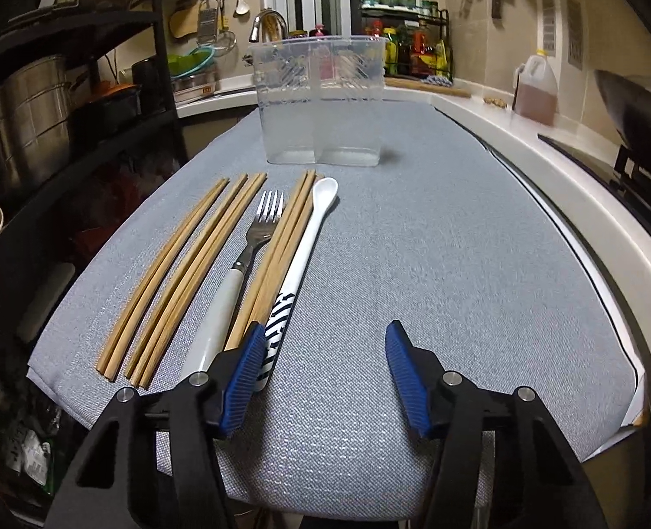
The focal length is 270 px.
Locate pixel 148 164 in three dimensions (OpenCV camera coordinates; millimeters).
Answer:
(-646, -366, 765)

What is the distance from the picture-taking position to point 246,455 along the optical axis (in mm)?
87

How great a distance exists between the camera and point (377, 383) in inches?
4.43

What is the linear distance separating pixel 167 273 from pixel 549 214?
36.8 cm

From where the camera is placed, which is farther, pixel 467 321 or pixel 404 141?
pixel 404 141

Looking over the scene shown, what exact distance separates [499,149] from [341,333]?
377 mm

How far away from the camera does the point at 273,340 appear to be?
13.0 centimetres

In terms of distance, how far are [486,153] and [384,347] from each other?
0.38 m

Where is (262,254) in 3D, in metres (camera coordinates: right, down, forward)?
(-0.044, -0.007, 0.182)

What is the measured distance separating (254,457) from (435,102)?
0.79m

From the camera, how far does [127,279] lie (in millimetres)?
165

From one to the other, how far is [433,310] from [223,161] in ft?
1.06

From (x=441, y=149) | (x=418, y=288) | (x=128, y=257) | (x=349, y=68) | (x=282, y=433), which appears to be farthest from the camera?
(x=441, y=149)

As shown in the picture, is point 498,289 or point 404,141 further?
point 404,141

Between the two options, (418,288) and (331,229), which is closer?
(418,288)

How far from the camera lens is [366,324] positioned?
5.41 inches

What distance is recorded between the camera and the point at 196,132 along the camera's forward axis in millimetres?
742

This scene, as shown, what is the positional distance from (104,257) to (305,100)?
0.27 meters

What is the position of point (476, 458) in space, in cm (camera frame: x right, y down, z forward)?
(3.7, 4.7, 4.4)

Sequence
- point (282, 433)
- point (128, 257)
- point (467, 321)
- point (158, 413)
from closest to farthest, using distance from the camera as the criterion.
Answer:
point (158, 413) < point (282, 433) < point (467, 321) < point (128, 257)

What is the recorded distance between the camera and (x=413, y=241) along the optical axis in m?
0.19

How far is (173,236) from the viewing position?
200 mm

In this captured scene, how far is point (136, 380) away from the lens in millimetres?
106
